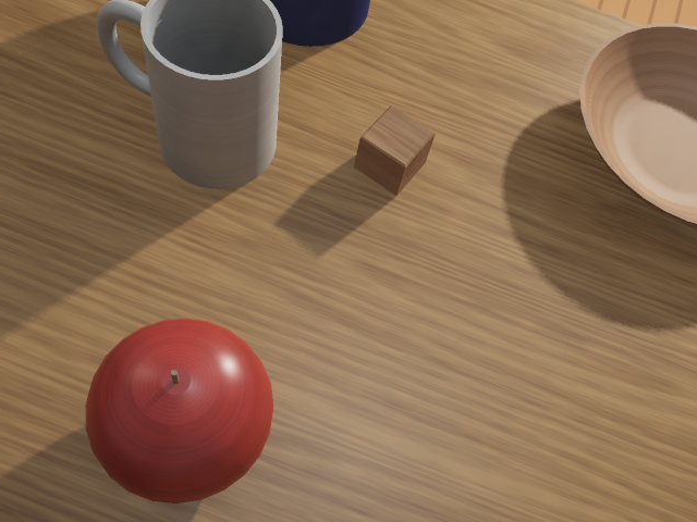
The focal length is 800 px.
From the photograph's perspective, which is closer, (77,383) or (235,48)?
(77,383)

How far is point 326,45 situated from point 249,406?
27.4 cm

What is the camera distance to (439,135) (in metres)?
0.500

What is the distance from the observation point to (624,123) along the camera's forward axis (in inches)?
20.38

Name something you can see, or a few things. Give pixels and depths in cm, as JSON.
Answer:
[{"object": "block", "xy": [393, 149], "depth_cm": 45.1}, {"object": "mug", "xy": [204, 109], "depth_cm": 39.9}]

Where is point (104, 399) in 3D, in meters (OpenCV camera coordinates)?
(-0.100, 0.057, 0.334)

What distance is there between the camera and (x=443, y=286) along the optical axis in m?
0.450

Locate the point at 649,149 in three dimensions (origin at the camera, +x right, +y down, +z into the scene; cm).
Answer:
(19.6, -7.3, 51.0)

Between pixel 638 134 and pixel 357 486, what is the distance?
0.970 feet

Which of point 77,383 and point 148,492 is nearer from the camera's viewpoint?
point 148,492

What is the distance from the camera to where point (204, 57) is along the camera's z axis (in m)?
0.458

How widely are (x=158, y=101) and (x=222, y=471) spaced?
19.2cm

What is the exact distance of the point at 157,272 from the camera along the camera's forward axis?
1.423 ft

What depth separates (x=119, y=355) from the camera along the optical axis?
34.3 centimetres

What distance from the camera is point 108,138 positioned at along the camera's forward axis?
0.470 metres

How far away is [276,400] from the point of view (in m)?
0.408

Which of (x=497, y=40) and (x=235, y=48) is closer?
(x=235, y=48)

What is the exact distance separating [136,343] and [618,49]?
363mm
